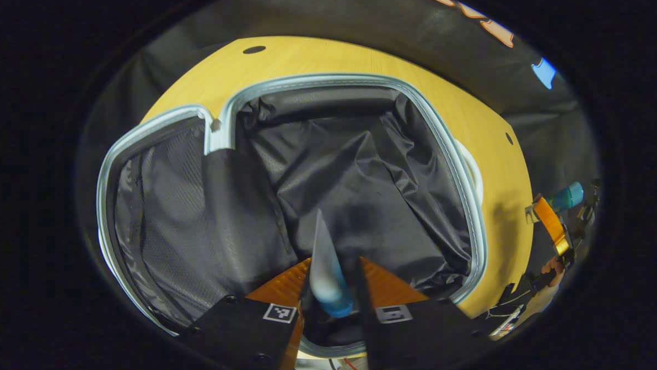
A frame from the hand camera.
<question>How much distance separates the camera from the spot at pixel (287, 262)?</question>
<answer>128 mm</answer>
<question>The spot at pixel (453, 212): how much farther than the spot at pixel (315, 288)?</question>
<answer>57 mm</answer>
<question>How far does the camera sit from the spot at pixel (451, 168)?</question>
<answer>159 mm</answer>
